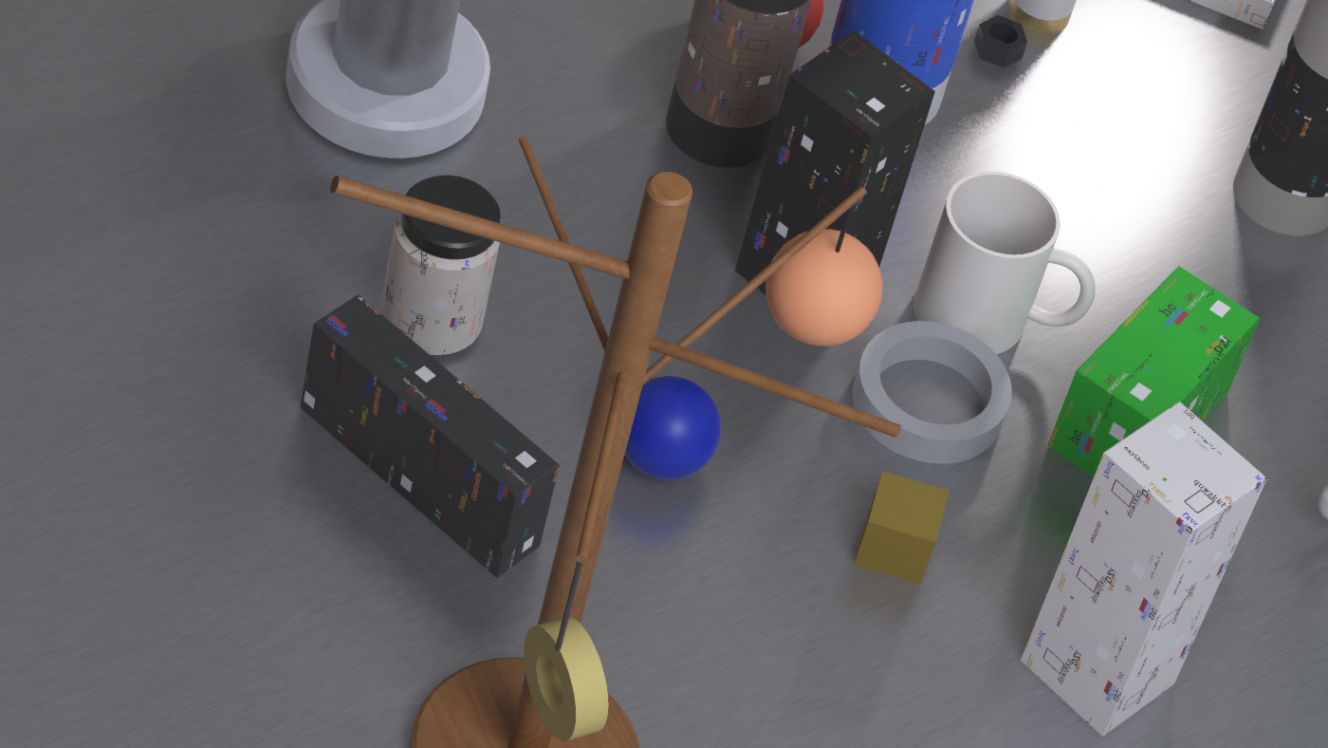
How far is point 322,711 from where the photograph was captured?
2.45m

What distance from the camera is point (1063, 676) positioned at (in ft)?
8.33

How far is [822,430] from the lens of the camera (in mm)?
2662

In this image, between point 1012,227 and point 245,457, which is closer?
point 245,457

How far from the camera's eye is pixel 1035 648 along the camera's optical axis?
2.55 metres

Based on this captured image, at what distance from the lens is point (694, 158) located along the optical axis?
2.80 metres

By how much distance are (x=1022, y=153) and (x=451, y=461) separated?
1.853 ft

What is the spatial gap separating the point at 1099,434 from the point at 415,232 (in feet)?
1.53

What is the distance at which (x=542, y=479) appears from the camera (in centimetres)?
248.9

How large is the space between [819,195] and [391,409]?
32.5 centimetres

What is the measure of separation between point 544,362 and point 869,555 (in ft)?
0.83

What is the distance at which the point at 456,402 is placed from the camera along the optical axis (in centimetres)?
251.2

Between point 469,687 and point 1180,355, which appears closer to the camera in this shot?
point 469,687

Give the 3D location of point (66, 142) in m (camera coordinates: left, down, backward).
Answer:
(0.399, -0.154, -2.711)

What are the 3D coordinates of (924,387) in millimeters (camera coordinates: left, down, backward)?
(-173, 9, -2701)

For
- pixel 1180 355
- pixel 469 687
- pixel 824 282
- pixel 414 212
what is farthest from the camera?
pixel 1180 355

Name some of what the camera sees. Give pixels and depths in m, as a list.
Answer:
- jar (441,269): 2.575 m

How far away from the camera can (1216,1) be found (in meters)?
2.98
